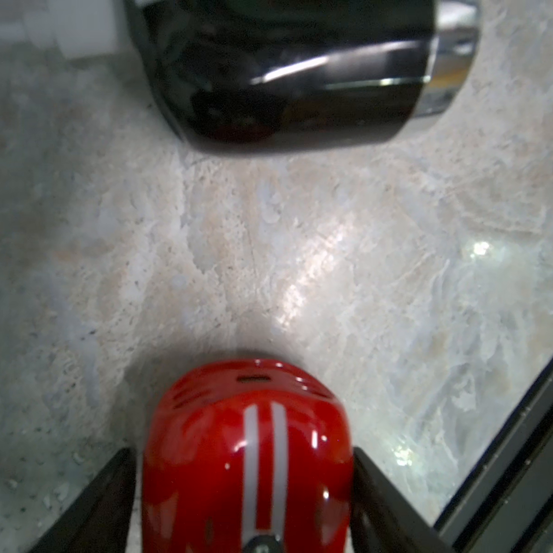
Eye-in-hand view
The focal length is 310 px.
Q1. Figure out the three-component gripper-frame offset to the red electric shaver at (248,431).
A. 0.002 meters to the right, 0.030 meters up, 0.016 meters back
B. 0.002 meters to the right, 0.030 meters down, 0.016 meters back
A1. A

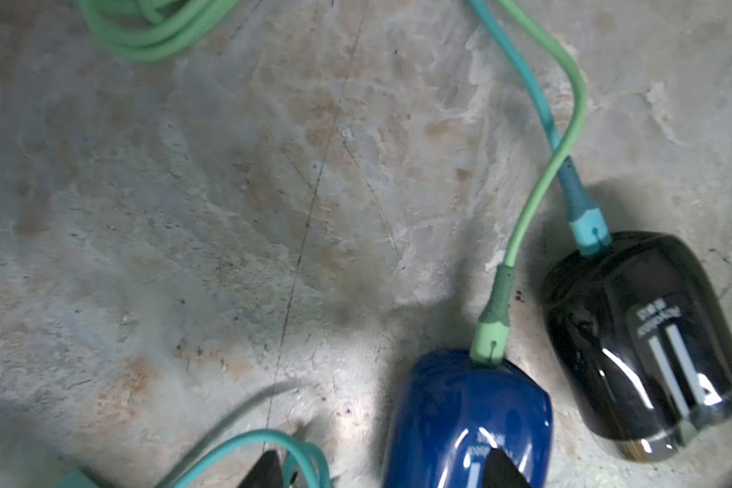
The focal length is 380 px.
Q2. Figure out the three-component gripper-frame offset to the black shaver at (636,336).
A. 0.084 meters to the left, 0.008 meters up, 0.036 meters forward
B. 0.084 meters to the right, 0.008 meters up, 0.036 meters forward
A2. B

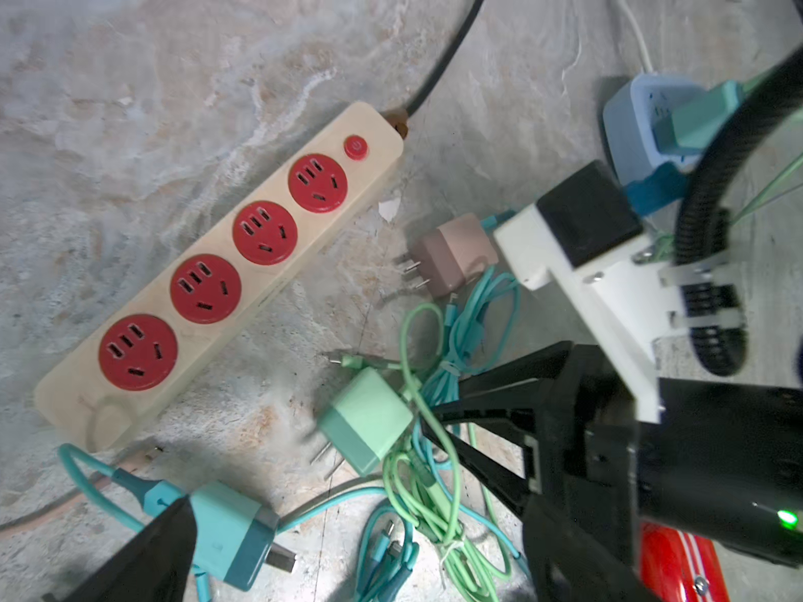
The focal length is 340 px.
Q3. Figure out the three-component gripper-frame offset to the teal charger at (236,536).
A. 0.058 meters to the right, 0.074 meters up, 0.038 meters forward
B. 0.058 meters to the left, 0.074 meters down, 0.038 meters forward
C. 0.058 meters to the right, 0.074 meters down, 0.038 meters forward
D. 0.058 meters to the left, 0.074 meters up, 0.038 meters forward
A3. B

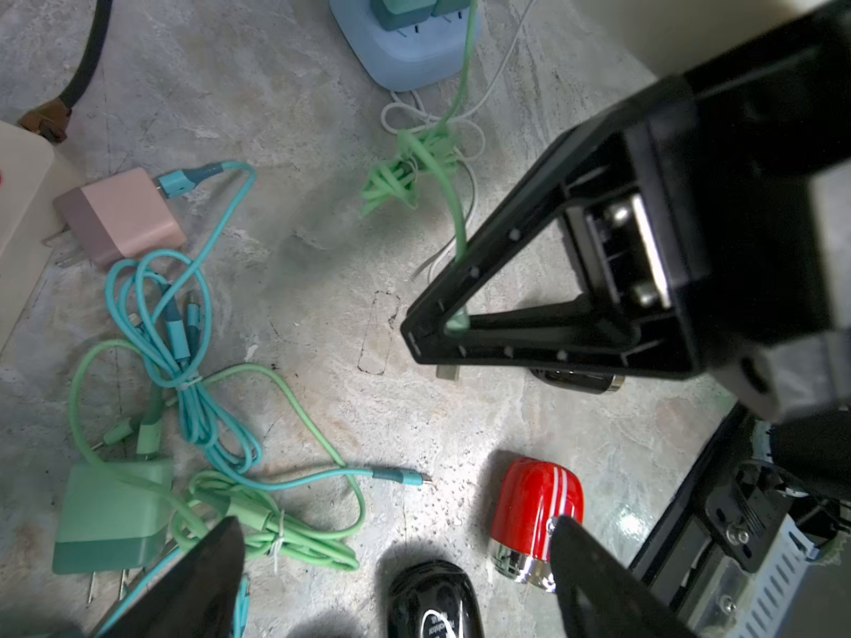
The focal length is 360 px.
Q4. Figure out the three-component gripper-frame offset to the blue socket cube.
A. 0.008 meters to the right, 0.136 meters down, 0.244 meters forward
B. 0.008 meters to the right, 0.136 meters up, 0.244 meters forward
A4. B

